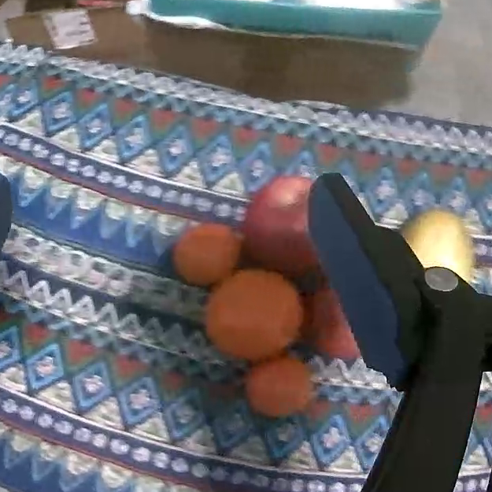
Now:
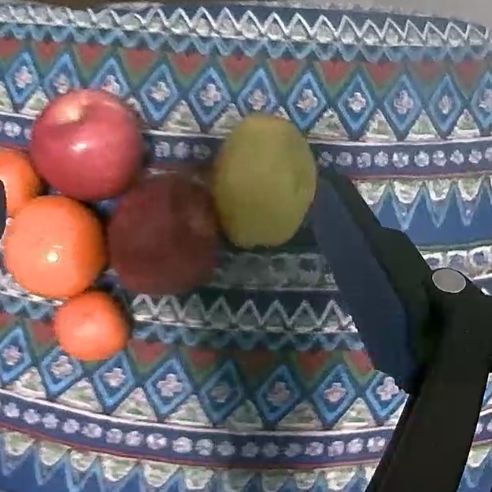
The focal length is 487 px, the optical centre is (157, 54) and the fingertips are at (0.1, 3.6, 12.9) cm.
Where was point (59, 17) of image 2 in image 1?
[260, 107]
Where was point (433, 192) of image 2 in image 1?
out of view
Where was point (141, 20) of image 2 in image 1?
[332, 119]
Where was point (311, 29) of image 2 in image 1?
[463, 140]
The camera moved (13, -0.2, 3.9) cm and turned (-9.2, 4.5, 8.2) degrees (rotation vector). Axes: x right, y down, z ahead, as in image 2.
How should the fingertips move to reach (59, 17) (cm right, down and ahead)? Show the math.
Match in image 1: (260, 107)
Lens distortion: small
With the camera's turn undone = (260, 107) rotated by (9.2, -4.5, -8.2) degrees = (221, 16)
Parallax in x = 221 - 59 = 162 px
Pixels from centre = 221 - 157 = 64 px
Depth = (focal length * move right - pixels from centre * move ahead) / parallax = (487 * 13 - 64 * 3.9) / 162 = (6331 - 249.6) / 162 = 6081.4 / 162 = 37.5 cm
Right of the camera ≈ -7.7 cm
Down from the camera ≈ -2.9 cm
Offset = (right, down, depth) - fingertips = (-7.7, -2.9, 37.5) - (0.1, 3.6, 12.9) = (-7.8, -6.5, 24.6) cm
Between the fingers? no
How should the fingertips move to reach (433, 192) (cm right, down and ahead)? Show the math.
Match in image 1: out of view, so can't triangulate
Depth ≈ 29.3 cm
Right of the camera ≈ 19.4 cm
Down from the camera ≈ 9.7 cm
Offset = (right, down, depth) - fingertips = (19.4, 9.7, 29.3) - (0.1, 3.6, 12.9) = (19.3, 6.1, 16.4) cm
Between the fingers? no
